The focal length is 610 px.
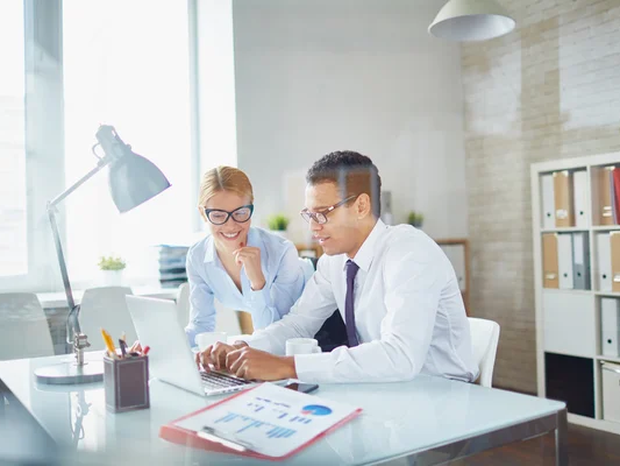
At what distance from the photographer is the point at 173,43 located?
2.34 m

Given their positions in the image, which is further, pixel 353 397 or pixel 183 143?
pixel 183 143

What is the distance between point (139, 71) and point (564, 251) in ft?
6.33

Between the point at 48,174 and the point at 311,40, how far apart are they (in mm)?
1279

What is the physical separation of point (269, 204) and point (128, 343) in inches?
33.3

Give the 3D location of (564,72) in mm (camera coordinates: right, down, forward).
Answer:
(1052, -660, 2519)

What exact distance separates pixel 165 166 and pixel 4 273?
675 mm

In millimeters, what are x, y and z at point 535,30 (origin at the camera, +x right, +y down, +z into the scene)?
(971, -868, 2627)

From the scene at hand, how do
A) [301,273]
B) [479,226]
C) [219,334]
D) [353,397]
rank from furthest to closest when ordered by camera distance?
[479,226], [301,273], [219,334], [353,397]

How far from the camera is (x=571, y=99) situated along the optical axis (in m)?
2.49

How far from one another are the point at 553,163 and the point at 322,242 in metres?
1.57

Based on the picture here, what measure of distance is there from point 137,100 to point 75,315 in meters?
0.76

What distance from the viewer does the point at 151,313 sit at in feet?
3.72

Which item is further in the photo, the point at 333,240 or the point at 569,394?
the point at 569,394

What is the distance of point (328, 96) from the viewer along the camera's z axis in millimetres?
2628

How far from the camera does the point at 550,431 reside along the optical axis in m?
0.97

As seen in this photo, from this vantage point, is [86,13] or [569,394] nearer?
[86,13]

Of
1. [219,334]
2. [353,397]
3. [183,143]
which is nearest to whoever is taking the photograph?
[353,397]

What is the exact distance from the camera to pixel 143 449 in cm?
84

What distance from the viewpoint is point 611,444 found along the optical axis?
2389mm

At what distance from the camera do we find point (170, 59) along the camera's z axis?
2.31 meters

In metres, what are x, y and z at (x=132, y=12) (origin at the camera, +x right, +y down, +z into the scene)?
(-0.64, -0.79, 2.22)

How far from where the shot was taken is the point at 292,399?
0.92m
